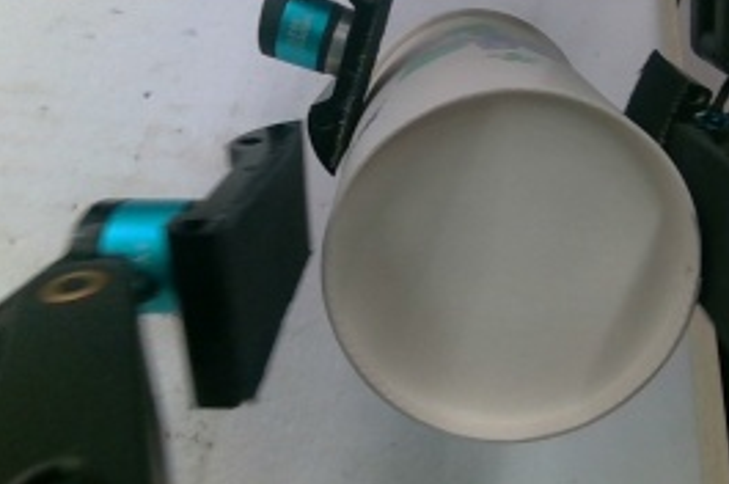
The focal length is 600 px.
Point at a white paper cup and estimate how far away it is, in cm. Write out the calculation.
Position in the image: (510, 259)
Opposite edges: (360, 373), (621, 113)
Size in the image = sqrt((621 - 360)^2 + (373 - 113)^2) = 368 px
Real size ≈ 5.1 cm
Depth = focal length * real size / size in the image = 600 * 5.1 / 368 = 8.3 cm
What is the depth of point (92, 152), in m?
0.21
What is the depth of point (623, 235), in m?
0.08
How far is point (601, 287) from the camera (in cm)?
8.5
